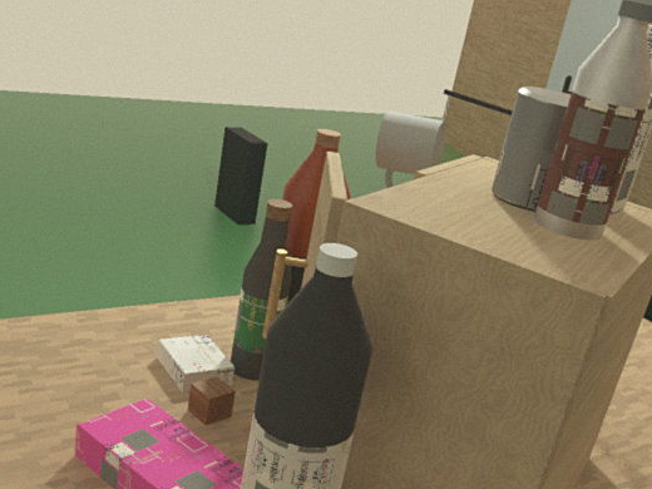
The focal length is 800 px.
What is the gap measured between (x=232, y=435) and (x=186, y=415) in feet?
0.205

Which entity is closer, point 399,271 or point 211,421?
point 399,271

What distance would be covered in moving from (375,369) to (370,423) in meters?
0.056

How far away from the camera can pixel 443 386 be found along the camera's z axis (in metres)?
0.684

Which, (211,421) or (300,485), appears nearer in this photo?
(300,485)

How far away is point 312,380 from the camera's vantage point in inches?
24.24

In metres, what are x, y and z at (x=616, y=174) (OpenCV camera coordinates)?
(0.261, -0.062, 0.710)

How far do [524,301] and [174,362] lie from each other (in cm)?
50.1

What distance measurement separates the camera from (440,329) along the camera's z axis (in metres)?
0.673

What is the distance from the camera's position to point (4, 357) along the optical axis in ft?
3.170

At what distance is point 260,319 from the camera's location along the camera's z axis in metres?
0.988

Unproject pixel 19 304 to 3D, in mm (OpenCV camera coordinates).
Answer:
(-949, 187, 2499)

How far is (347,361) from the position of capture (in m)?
0.618

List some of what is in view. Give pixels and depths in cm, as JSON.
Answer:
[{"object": "can", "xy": [529, 146], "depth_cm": 76.6}, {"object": "bottle", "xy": [302, 428], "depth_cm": 63.1}, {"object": "box", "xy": [193, 360], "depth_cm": 98.6}]

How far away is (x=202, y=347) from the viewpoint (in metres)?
1.019

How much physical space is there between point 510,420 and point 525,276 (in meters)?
0.127

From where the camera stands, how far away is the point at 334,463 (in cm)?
65.6

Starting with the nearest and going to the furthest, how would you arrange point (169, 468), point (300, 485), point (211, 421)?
point (300, 485), point (169, 468), point (211, 421)
